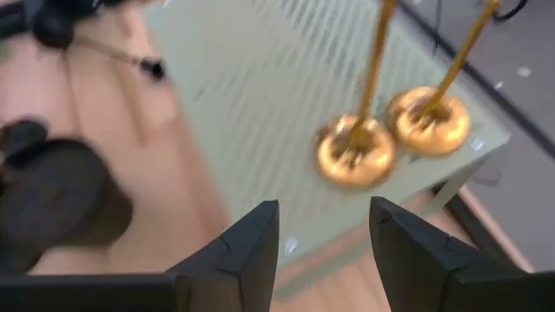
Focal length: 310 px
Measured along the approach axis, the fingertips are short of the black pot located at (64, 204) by 0.176 metres.
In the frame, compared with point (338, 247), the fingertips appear higher.
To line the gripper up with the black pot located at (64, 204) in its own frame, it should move 0.247 metres to the left and 0.098 metres down.
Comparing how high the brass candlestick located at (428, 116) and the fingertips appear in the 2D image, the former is higher.
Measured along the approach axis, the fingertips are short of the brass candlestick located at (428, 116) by 0.141 metres.
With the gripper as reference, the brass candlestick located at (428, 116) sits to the right.
